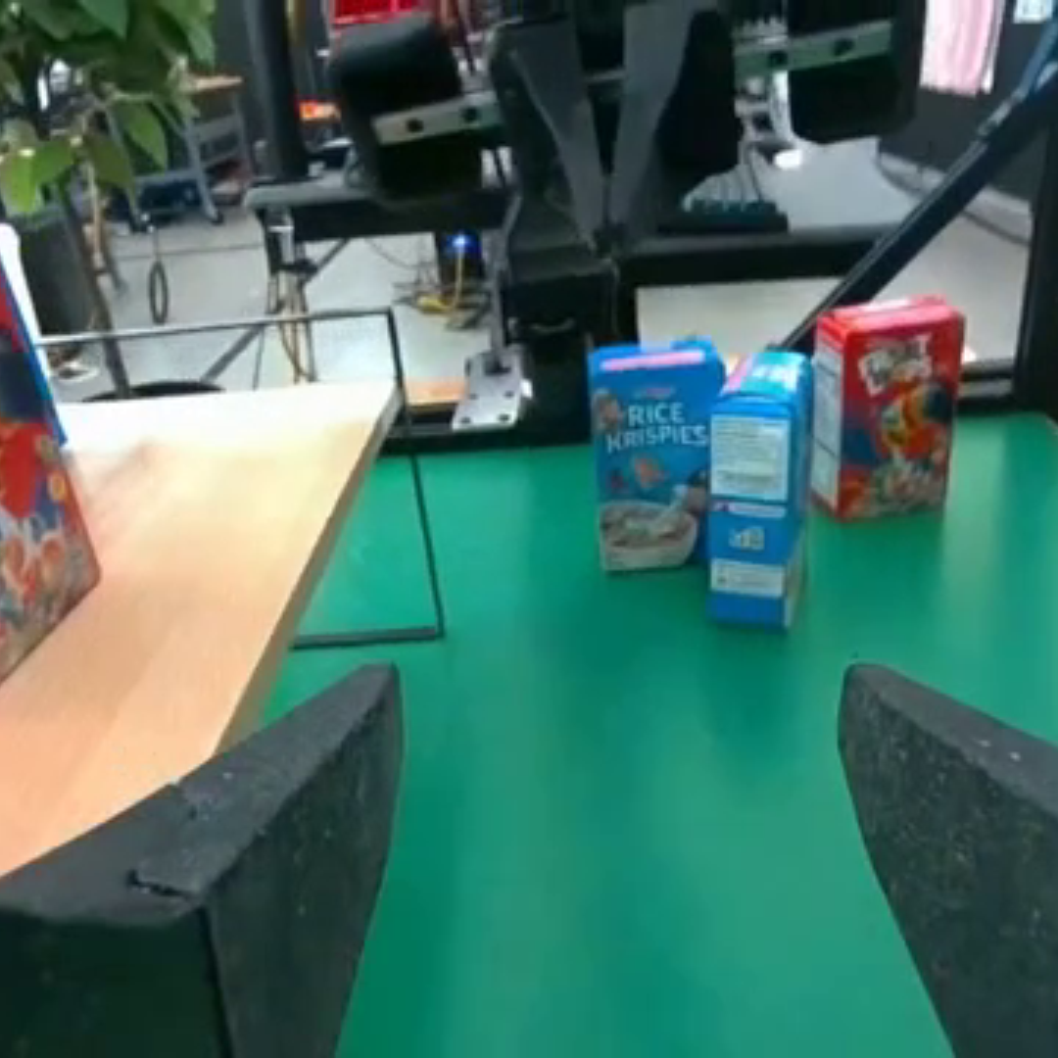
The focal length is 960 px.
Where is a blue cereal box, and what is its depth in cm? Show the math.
Location: (650, 380)
Endpoints: (655, 348), (655, 568)
Span in the image = 568 − 348 = 220 px
Physical span ≈ 12.6 cm
Distance = focal length × physical span ÷ span in the image = 960 × 12.6 ÷ 220 = 55.0 cm
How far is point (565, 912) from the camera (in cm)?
34.9
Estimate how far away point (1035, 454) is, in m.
0.640
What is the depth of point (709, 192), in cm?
112.9
